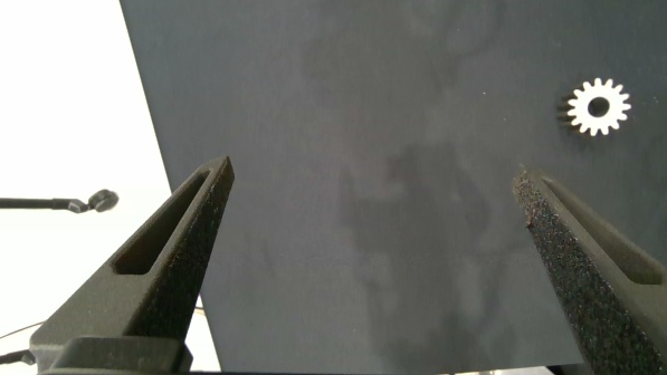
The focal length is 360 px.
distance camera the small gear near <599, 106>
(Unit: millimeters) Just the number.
271
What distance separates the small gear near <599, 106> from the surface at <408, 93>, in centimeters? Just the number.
14.8
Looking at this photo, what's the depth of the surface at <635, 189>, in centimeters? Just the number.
28.7
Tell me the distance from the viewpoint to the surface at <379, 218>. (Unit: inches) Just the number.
13.5
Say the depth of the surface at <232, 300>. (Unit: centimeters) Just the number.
39.2
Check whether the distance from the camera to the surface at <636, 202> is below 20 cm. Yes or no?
no
